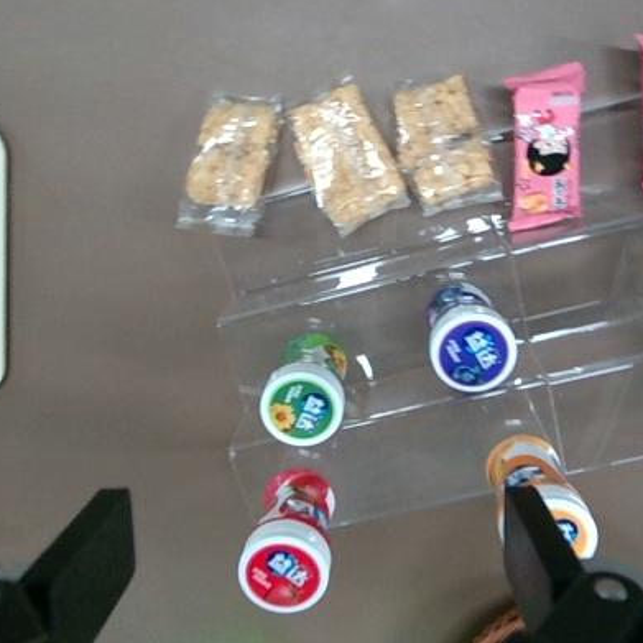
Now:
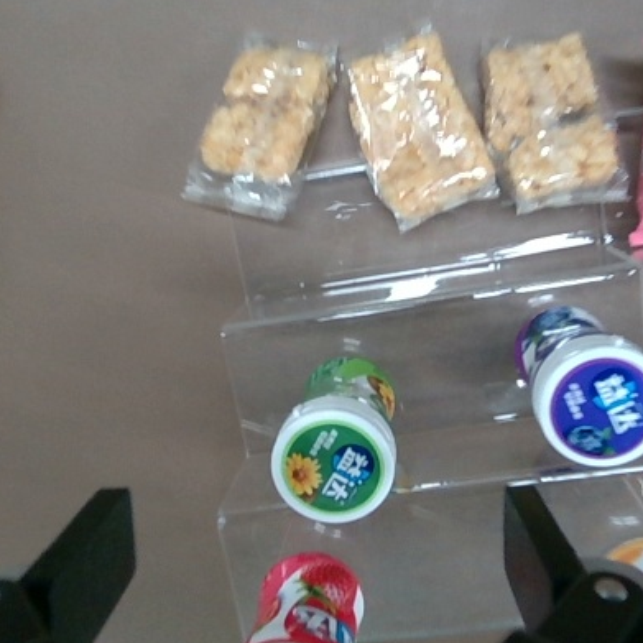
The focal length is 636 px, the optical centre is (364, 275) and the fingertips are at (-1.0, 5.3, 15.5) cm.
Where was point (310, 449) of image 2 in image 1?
[285, 399]
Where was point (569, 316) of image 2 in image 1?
[460, 290]
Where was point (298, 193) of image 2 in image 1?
[263, 213]
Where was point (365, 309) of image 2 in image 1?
[321, 297]
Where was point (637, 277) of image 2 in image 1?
[508, 257]
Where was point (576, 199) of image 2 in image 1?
[466, 202]
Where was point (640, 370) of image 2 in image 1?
[494, 327]
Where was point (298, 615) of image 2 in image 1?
[288, 504]
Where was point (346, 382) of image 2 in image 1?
[308, 351]
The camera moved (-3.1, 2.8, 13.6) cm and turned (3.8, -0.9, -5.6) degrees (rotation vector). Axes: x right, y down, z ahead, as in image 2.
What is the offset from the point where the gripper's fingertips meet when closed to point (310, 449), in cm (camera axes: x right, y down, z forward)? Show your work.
In image 1: (285, 399)
Lens distortion: small
With the camera's turn undone = (285, 399) rotated by (-3.8, 0.9, 5.6) degrees = (280, 435)
Shift in x = 280 - 310 = -30 px
Pixels from centre = 280 - 364 = -84 px
Depth = (focal length × move right - pixels from centre × move ahead) / shift = (636 × (-3.1) - (-84) × 13.6) / (-30) = (-1971.6 - (-1142.4)) / (-30) = -829.2 / (-30) = 27.6 cm
Right of the camera = (x - centre x) × depth / focal length = (310 - 364) × 27.6 / 636 = -2.3 cm
Down from the camera = (y - centre y) × depth / focal length = (449 - 275) × 27.6 / 636 = 7.6 cm
From the fingertips = (right, down, depth) - fingertips = (-2.3, 7.6, 27.6) - (-1.0, 5.3, 15.5) = (-1.3, 2.3, 12.1) cm
Between the fingers? no
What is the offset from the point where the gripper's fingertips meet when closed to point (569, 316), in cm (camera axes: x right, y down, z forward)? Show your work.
In image 1: (460, 290)
Lens distortion: small
With the camera's turn undone = (460, 290) rotated by (-3.8, 0.9, 5.6) degrees = (467, 342)
Shift in x = 467 - 569 = -102 px
Pixels from centre = 467 - 364 = 103 px
Depth = (focal length × move right - pixels from centre × move ahead) / shift = (636 × (-3.1) - 103 × 13.6) / (-102) = (-1971.6 - 1400.8) / (-102) = -3372.4 / (-102) = 33.1 cm
Right of the camera = (x - centre x) × depth / focal length = (569 - 364) × 33.1 / 636 = 10.7 cm
Down from the camera = (y - centre y) × depth / focal length = (316 - 275) × 33.1 / 636 = 2.1 cm
From the fingertips = (right, down, depth) - fingertips = (10.7, 2.1, 33.1) - (-1.0, 5.3, 15.5) = (11.7, -3.2, 17.6) cm
Between the fingers? no
